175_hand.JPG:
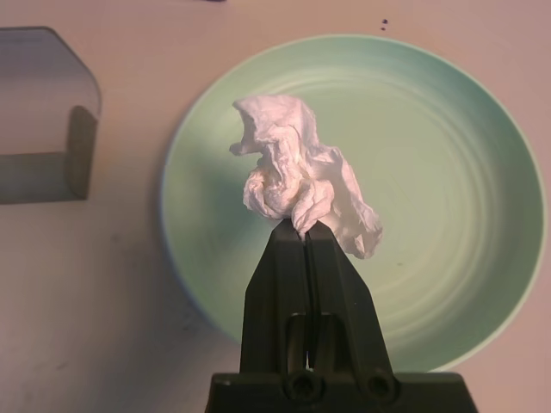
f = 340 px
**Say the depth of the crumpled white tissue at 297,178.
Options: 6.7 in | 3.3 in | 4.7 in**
4.7 in

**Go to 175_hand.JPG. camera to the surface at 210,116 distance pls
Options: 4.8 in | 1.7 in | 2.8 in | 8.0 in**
8.0 in

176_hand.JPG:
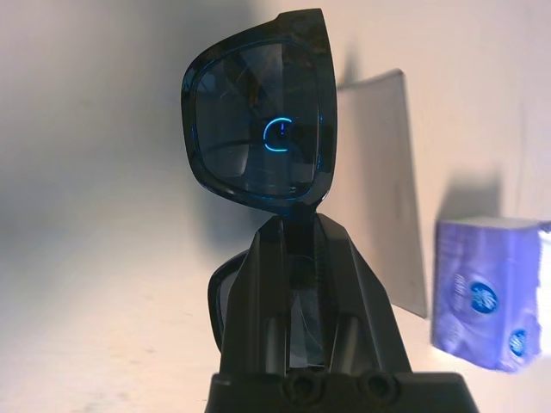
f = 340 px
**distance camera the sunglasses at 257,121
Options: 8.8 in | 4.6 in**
4.6 in

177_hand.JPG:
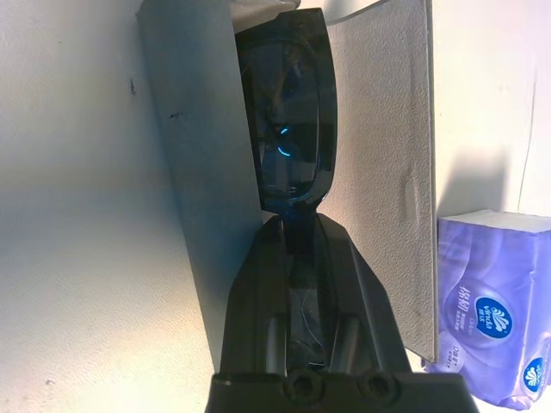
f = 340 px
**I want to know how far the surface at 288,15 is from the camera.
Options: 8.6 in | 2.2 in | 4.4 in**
4.4 in

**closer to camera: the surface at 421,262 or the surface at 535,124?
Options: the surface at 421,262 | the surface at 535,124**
the surface at 421,262

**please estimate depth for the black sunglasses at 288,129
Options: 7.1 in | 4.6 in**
4.6 in

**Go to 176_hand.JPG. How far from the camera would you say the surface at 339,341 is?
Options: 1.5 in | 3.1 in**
3.1 in

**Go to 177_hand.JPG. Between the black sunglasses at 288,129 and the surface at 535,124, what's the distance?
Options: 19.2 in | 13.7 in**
13.7 in

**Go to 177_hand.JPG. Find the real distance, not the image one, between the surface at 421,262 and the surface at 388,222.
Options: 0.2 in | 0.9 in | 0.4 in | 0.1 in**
0.9 in

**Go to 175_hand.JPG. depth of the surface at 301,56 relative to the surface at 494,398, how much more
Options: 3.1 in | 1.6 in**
1.6 in

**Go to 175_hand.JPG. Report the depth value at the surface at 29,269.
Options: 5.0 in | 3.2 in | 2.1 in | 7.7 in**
7.7 in

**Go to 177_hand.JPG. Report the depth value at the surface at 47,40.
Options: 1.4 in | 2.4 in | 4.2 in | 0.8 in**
4.2 in

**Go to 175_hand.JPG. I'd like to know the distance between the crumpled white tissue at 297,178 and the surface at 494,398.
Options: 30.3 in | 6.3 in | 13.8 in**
6.3 in

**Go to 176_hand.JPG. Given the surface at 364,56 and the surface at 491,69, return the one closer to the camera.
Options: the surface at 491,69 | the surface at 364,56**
the surface at 364,56

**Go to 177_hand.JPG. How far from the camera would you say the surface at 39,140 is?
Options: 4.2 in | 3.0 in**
4.2 in

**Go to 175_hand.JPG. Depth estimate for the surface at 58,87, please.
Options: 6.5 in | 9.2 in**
9.2 in

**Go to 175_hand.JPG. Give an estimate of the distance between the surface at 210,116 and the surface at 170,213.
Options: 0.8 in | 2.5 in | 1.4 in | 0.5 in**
2.5 in

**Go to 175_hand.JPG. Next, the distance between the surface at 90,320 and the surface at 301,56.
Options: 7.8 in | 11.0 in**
7.8 in

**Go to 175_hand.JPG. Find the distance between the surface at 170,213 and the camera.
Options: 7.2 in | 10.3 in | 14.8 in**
7.2 in

